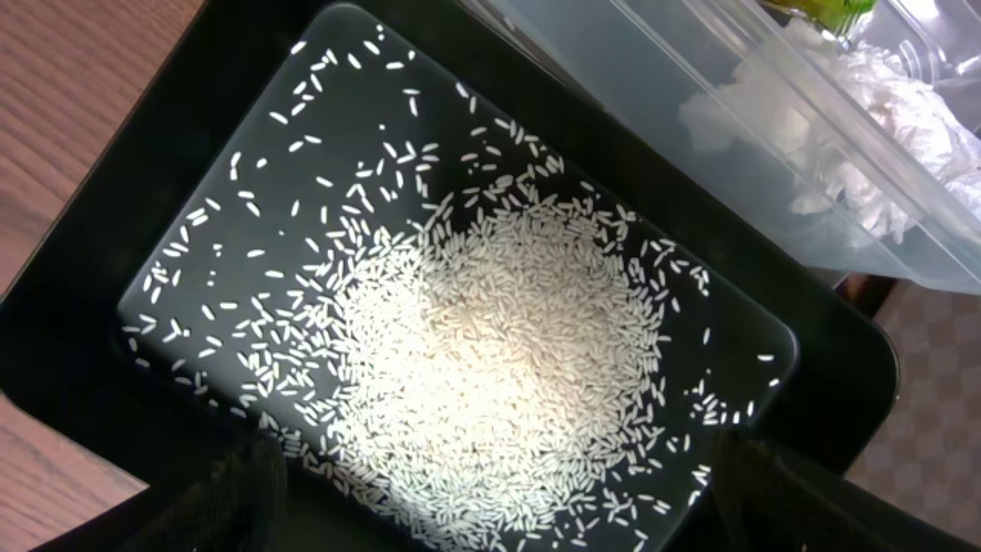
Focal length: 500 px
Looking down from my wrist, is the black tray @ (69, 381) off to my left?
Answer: yes
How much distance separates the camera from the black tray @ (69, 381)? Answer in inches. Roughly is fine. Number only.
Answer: 7
